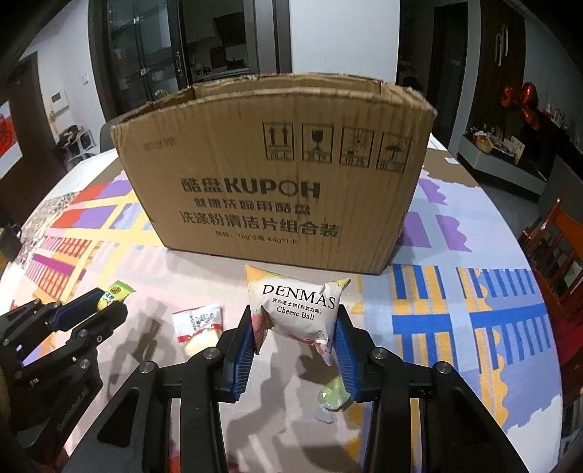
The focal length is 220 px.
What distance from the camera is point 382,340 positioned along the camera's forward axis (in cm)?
16.0

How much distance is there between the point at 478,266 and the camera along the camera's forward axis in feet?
0.65

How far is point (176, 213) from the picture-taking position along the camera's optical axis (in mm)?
176

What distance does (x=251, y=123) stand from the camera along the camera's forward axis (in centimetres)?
10.8

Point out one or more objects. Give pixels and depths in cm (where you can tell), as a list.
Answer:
- candy [117,289]: 13.6 cm
- open-topped cardboard box [273,175]: 13.3 cm
- orange wooden chair [568,220]

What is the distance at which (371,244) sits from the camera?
166mm

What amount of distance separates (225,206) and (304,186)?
0.208ft

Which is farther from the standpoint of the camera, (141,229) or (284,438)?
(141,229)

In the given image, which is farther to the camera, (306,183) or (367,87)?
(367,87)

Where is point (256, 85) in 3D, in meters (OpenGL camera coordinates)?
(-0.043, 0.187, -0.201)

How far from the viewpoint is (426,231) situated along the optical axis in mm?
235

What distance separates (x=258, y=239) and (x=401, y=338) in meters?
0.14

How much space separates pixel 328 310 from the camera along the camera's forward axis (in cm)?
9.9

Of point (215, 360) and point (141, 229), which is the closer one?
point (215, 360)

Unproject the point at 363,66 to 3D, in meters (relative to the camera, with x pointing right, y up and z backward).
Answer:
(0.381, 1.017, -0.886)

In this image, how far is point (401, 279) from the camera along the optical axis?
0.641ft

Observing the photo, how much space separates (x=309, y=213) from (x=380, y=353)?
10.6 centimetres

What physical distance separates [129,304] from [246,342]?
18.6cm
